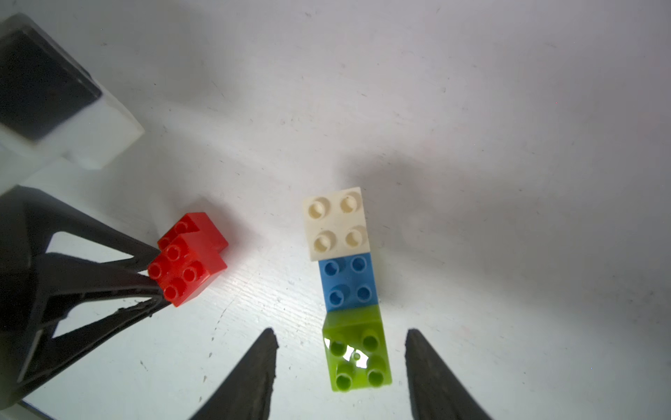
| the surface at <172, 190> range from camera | 0.185 m |
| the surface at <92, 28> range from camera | 0.187 m |
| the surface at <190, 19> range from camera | 0.182 m |
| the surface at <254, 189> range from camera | 0.180 m |
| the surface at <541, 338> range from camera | 0.171 m |
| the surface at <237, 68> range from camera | 0.179 m |
